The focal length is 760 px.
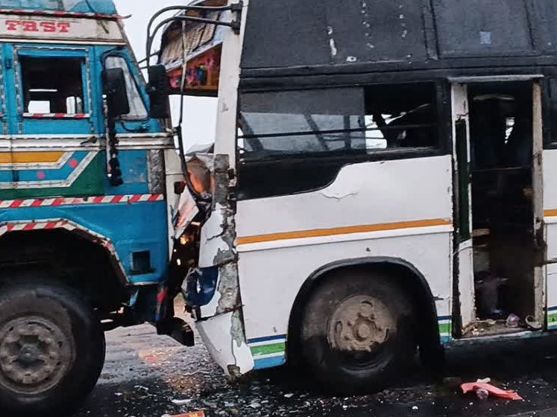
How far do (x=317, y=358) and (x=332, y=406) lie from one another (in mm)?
367

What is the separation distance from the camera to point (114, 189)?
537 cm

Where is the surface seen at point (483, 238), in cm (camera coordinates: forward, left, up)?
(641, -170, -25)

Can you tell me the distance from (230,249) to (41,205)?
4.39 ft

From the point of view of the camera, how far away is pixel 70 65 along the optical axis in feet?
17.7

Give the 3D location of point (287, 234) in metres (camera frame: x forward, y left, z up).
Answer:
(5.36, -0.06, -0.18)

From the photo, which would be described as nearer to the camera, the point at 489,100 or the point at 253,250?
the point at 253,250

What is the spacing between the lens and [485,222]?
6.37 m

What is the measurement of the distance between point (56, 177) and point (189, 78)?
70.2 inches

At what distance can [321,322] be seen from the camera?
555cm

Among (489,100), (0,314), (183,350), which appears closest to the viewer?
(0,314)

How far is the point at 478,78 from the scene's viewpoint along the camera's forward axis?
5756 millimetres

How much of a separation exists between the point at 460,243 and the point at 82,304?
2844 millimetres

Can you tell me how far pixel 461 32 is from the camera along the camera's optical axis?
19.0ft

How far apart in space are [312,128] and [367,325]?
1.53m

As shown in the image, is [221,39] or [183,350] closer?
[221,39]

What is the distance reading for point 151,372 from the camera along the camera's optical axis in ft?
22.2

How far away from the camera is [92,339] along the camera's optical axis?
5.32 metres

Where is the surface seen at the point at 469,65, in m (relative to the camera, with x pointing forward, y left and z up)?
(5.76, -1.42, 1.06)

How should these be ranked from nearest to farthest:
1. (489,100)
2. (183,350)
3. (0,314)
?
(0,314) < (489,100) < (183,350)

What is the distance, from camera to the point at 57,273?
5.55 meters

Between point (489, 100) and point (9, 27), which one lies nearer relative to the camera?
point (9, 27)

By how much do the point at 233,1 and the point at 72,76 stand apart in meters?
1.27
